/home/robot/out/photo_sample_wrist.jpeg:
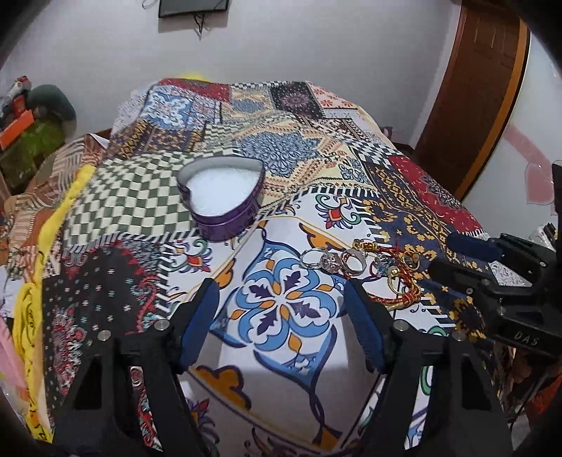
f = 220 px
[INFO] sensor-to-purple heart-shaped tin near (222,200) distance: 20.7 cm
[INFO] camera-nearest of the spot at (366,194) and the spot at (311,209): the spot at (311,209)
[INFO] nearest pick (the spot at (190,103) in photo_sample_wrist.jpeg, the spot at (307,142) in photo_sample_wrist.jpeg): the spot at (307,142) in photo_sample_wrist.jpeg
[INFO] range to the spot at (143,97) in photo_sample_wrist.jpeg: 39.9 cm
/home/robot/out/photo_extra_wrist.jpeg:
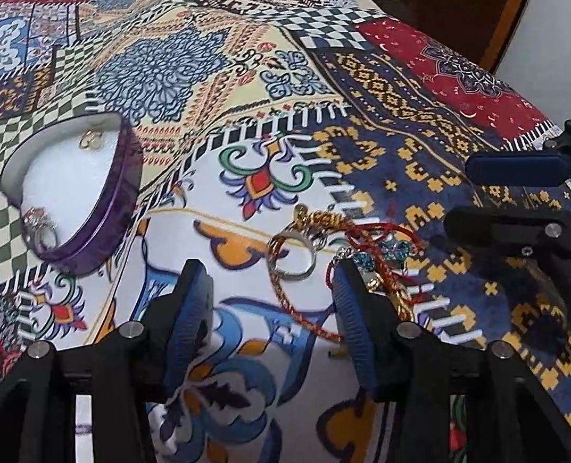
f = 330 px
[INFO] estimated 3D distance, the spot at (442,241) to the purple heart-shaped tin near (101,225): 17.2 cm
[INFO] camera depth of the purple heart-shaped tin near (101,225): 15.5 cm
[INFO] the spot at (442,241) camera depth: 14.1 cm
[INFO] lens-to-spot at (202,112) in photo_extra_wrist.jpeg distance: 20.1 cm
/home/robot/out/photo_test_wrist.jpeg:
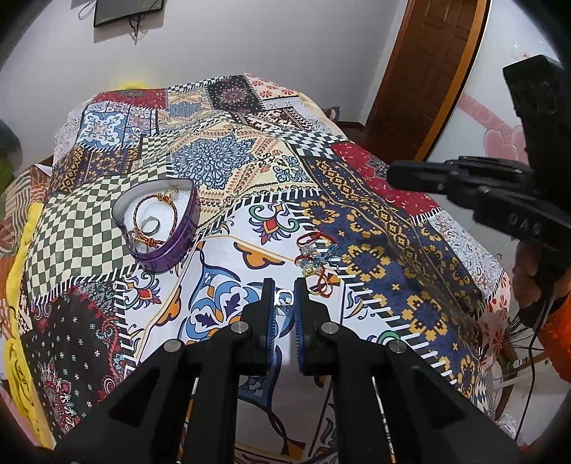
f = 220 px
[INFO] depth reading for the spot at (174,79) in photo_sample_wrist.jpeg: 51.6 cm
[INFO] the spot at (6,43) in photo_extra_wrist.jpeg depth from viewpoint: 27.8 cm
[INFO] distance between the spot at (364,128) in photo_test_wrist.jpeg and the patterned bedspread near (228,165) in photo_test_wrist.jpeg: 218.2 cm
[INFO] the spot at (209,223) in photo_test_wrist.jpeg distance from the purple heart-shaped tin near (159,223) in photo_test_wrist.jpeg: 5.4 cm
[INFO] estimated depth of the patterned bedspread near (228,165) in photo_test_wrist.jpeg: 27.8 cm
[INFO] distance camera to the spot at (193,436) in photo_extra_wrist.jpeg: 10.0 cm
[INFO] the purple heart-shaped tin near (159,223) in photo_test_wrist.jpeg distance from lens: 19.3 cm
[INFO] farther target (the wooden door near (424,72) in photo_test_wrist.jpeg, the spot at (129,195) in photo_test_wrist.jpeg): the wooden door near (424,72) in photo_test_wrist.jpeg
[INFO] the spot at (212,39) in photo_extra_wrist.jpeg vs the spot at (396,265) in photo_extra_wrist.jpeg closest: the spot at (396,265) in photo_extra_wrist.jpeg
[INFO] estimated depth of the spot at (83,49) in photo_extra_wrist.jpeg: 32.1 cm
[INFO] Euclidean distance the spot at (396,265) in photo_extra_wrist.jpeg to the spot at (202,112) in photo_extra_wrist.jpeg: 15.3 cm
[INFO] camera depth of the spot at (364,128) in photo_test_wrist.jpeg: 201.9 cm
